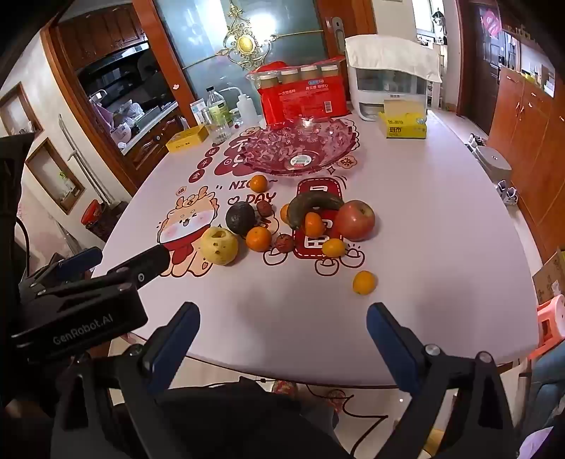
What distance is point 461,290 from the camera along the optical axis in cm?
25.8

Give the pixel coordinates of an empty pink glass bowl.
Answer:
(299,148)

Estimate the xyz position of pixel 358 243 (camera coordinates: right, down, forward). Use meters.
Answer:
(0.129, 0.000, 0.354)

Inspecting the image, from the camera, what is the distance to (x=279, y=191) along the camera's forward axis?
18.63 inches

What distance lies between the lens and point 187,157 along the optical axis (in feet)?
2.34

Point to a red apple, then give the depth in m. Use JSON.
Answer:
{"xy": [355, 220], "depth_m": 0.321}

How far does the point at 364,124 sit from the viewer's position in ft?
1.93

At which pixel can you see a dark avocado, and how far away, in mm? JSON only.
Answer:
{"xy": [241, 218], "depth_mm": 386}

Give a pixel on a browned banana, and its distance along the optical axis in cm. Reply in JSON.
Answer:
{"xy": [310, 204], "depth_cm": 36.8}

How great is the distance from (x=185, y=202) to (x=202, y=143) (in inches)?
14.48

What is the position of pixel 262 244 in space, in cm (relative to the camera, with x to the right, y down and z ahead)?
(-3.6, 0.2, 36.8)

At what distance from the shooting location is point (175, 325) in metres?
0.09

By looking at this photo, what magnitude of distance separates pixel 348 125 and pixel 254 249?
1.711 ft

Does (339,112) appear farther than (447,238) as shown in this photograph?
Yes

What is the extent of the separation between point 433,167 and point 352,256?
0.34 meters

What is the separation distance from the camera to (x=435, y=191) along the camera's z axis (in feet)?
1.24

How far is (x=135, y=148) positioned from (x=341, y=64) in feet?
5.08

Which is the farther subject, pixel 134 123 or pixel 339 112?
pixel 134 123

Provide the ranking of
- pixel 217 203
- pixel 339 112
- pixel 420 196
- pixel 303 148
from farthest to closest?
pixel 339 112, pixel 303 148, pixel 217 203, pixel 420 196

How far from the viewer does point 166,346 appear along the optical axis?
79 mm

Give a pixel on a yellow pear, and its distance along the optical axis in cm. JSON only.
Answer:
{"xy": [218, 246], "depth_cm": 34.7}

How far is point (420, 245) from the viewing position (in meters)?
0.32
